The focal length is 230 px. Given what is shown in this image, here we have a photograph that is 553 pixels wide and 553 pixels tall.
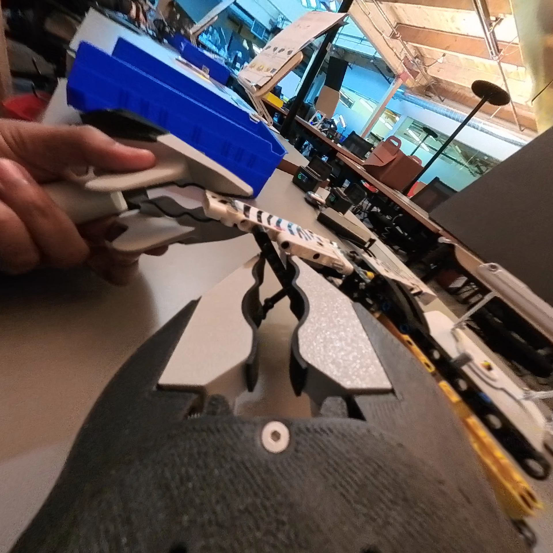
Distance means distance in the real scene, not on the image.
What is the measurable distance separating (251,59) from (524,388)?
19.263 feet

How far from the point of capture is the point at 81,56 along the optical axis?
261 millimetres

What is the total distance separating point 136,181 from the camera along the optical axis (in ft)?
0.385

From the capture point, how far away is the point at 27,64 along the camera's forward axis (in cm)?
157.0

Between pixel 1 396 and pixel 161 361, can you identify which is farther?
pixel 1 396

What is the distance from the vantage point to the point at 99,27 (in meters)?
0.775

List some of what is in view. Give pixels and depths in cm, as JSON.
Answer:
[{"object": "grey table", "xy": [90, 329], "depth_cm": 15.3}, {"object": "thin black beam", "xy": [274, 263], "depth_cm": 14.0}, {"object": "dark board", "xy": [493, 209], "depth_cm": 36.6}, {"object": "striped white panel", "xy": [269, 221], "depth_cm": 14.0}]

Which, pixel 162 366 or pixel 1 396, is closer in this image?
pixel 162 366

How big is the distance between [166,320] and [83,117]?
0.145 meters

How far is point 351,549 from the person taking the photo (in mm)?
37

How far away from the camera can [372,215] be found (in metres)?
2.151

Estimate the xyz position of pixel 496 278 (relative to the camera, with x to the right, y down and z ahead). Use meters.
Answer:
(0.309, 0.003, 0.326)

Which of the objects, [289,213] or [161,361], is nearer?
[161,361]

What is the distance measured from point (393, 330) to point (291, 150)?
0.986 m

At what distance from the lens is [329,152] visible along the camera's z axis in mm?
2389

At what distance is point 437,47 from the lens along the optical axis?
15.173 ft

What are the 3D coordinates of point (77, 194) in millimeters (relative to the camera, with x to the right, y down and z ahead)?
(-118, -49, 137)

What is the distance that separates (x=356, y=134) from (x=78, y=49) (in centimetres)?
345.3
